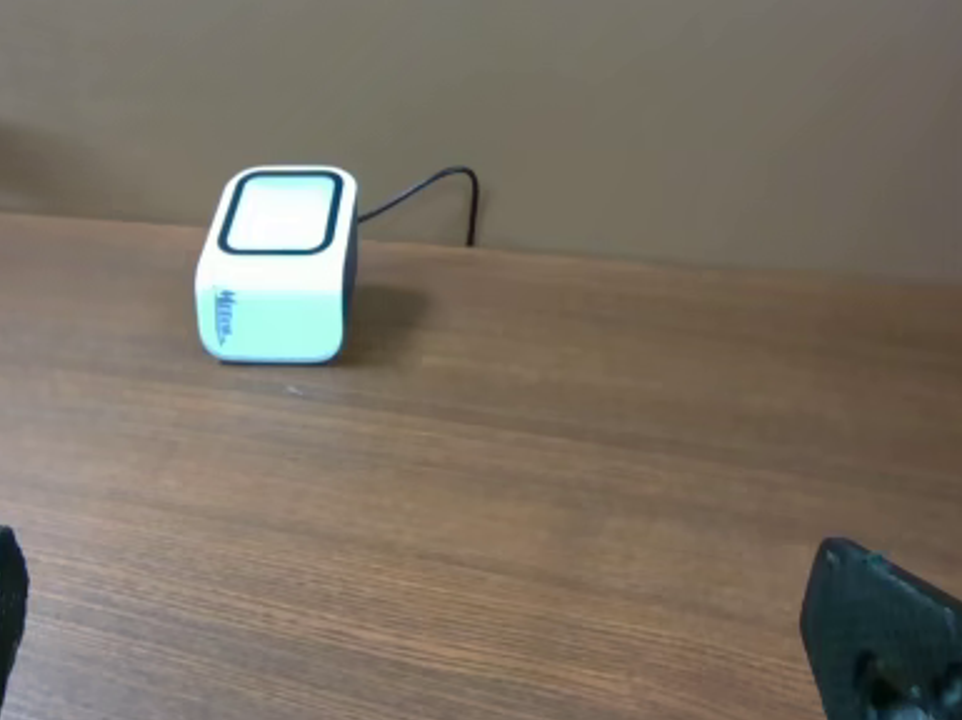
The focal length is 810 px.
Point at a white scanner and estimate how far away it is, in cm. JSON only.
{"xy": [276, 276], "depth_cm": 47.7}
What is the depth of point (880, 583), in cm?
8.0
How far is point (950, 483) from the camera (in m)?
0.385
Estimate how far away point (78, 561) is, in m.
0.351
